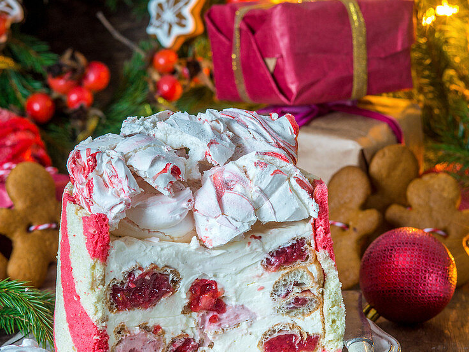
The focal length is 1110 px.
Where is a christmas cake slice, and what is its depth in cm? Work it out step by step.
Pixel: (195, 258)
Endpoints: (56, 310), (326, 207)
Apparent span = sqrt((326 - 56)**2 + (310 - 207)**2) = 289 px
Real span ~ 17.4 cm
Depth = focal length * real span / apparent span = 1110 * 17.4 / 289 = 66.8 cm
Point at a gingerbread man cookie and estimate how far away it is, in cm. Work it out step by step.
Pixel: (30, 223)
Endpoints: (29, 162), (34, 286)
Apparent span = sqrt((34 - 29)**2 + (286 - 162)**2) = 124 px
Real span ~ 9.5 cm
Depth = focal length * real span / apparent span = 1110 * 9.5 / 124 = 85.0 cm
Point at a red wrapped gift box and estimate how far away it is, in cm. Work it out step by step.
Pixel: (310, 49)
Endpoints: (212, 55), (412, 42)
Apparent span = sqrt((412 - 212)**2 + (55 - 42)**2) = 200 px
Real span ~ 15.8 cm
Depth = focal length * real span / apparent span = 1110 * 15.8 / 200 = 87.7 cm
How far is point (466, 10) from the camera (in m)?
0.96
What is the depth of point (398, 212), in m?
0.86
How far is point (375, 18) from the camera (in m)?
0.89
